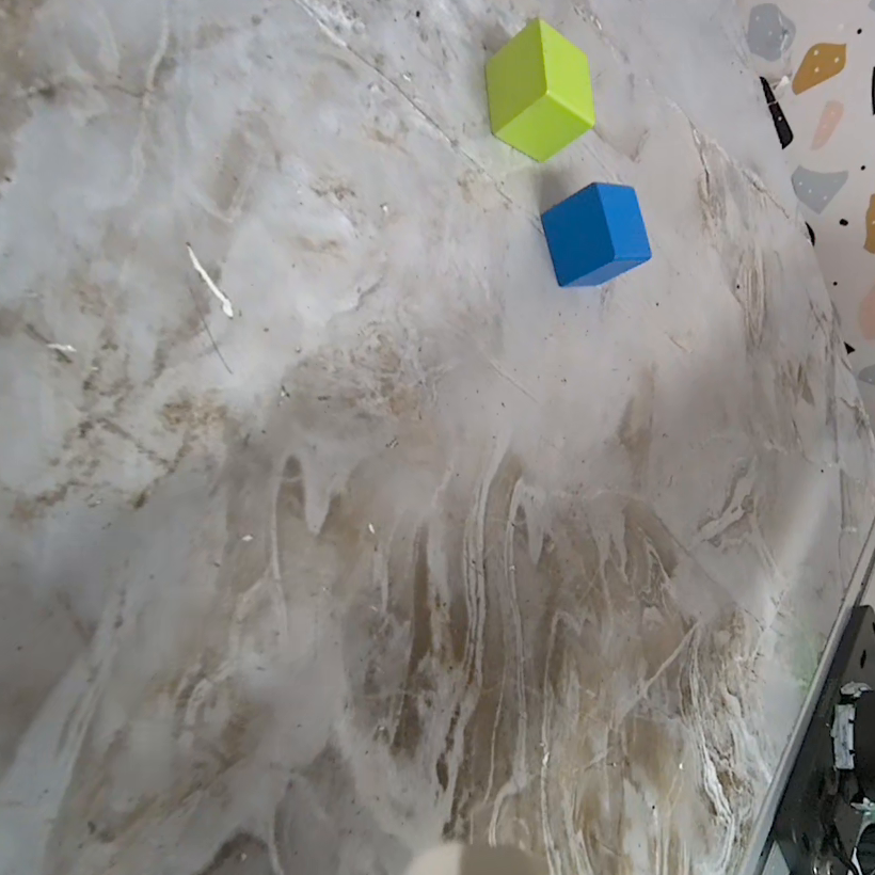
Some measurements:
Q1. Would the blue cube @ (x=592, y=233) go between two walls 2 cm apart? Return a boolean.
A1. False

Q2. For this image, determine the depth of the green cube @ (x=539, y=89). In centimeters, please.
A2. 27.1 cm.

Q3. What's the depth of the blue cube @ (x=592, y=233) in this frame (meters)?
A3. 0.290 m.

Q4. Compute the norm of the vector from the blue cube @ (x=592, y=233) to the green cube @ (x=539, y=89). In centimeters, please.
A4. 5.2 cm.

